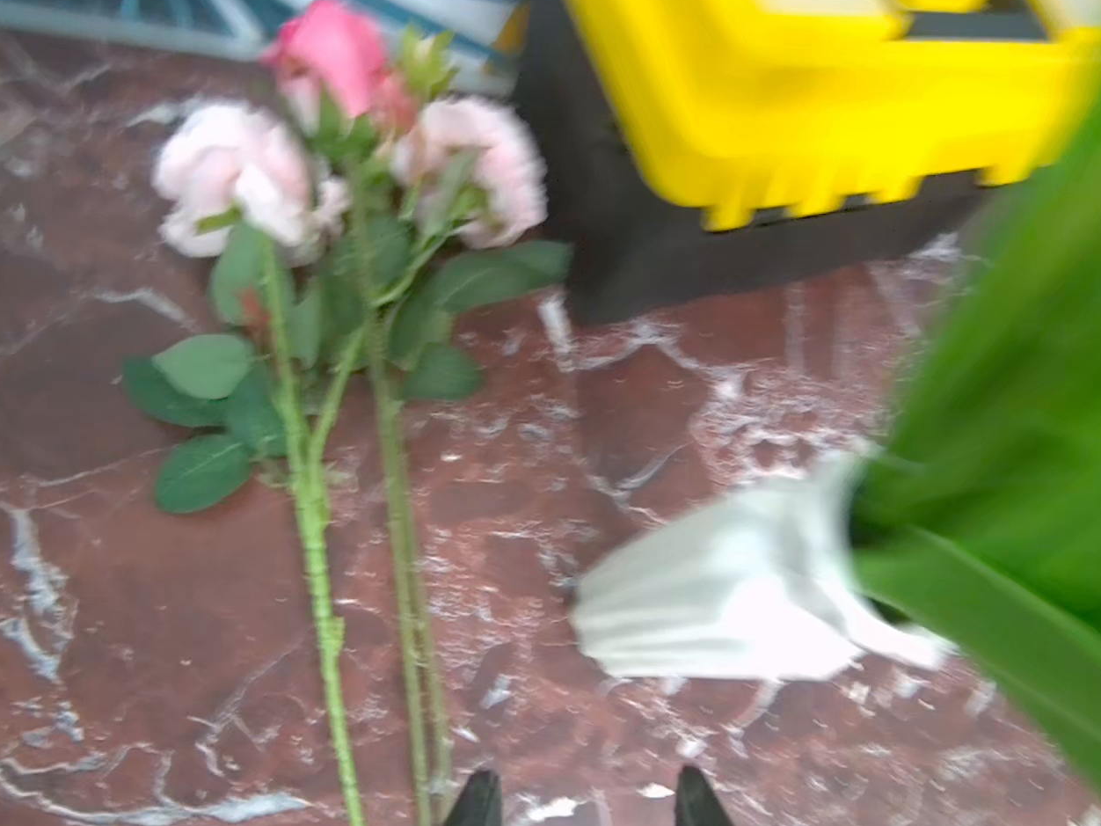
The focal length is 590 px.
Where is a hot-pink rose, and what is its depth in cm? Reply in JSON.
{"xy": [325, 46], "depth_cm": 25.8}
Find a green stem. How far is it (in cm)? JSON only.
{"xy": [308, 493], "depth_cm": 26.7}
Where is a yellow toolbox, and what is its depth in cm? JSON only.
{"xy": [818, 68], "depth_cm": 21.7}
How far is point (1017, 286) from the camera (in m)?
0.10
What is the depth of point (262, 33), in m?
0.36
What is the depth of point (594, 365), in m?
0.36
